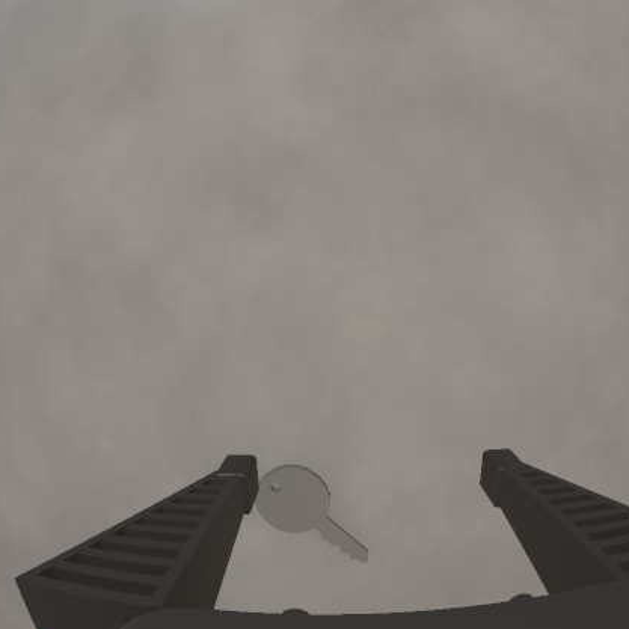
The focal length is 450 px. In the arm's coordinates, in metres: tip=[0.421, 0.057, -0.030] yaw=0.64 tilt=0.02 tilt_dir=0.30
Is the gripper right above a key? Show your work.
Key: at (303, 507)
Spot straight below the gripper: (368, 457)
Offset right in the image: about -0.024 m
Offset up in the image: about -0.019 m
Image right, in the arm's axes = (cos(yaw), sin(yaw)) = (cos(0.64), sin(0.64)) = (0.802, 0.597)
Image up, in the arm's axes = (-sin(yaw), cos(yaw)) = (-0.597, 0.802)
Move = offset right * image right + offset up * image up = -0.024 * (0.802, 0.597) + (-0.019) * (-0.597, 0.802) = (-0.008, -0.030) m
New position = tip + move = (0.421, 0.057) + (-0.008, -0.030) = (0.413, 0.027) m
Length of the move = sqrt((-0.008)^2 + (-0.030)^2) = 0.031 m
Lined up (within 0.02 m)? 0.031 >= 0.02, so no
